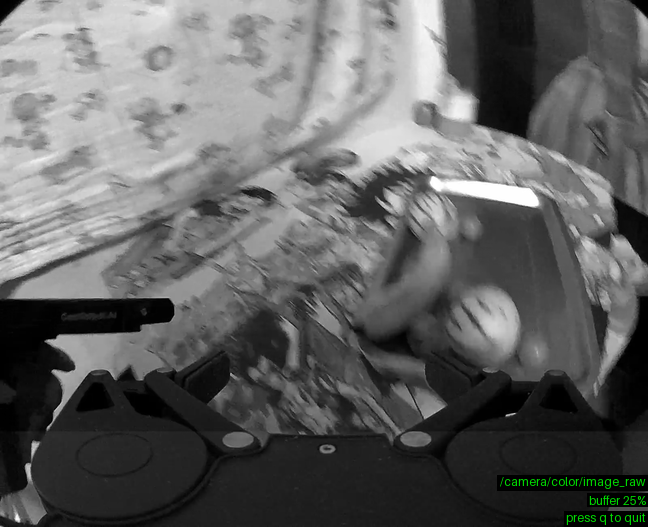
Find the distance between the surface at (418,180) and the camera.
Approximately 390 millimeters.

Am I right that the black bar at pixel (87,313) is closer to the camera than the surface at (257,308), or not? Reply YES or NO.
YES.

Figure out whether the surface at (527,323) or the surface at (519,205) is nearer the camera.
I'd say the surface at (527,323).

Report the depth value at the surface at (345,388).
The camera is 202 millimeters from the surface at (345,388).

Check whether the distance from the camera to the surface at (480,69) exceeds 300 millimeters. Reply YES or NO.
YES.

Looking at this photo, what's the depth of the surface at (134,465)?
Maybe 39 millimeters.

